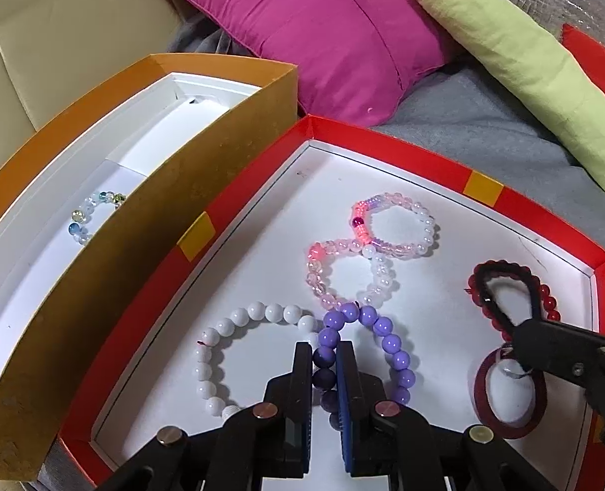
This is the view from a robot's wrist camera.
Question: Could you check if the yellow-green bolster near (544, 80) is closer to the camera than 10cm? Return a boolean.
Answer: false

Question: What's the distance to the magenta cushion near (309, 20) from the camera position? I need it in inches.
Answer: Estimated at 9.2in.

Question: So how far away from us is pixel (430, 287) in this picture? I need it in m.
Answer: I'd estimate 0.159m.

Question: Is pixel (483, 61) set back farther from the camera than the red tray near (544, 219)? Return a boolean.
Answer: true

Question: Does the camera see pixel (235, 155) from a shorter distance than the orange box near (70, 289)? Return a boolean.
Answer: false

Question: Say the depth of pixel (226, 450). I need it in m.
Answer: Pixel (226, 450) sits about 0.059m away.

